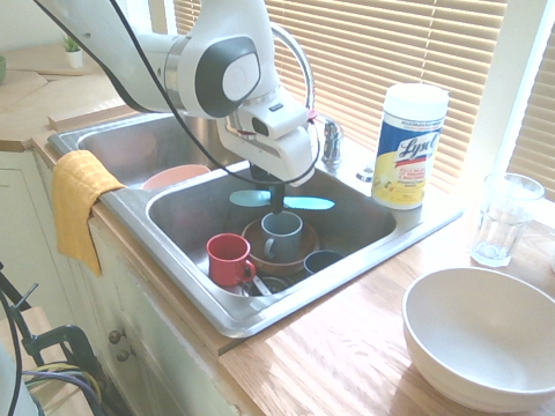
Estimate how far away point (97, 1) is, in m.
0.476
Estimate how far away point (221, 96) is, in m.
0.510
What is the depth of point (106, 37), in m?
0.501
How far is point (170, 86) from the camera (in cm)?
52.0
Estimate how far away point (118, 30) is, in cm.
51.4
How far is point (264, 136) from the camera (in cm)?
62.1
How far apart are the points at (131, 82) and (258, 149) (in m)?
0.208
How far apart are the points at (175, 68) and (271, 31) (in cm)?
14.4
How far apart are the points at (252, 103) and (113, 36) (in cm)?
18.7
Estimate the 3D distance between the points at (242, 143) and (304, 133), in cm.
13.0
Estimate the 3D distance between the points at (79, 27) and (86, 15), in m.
0.014
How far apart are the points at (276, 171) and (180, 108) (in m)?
0.183
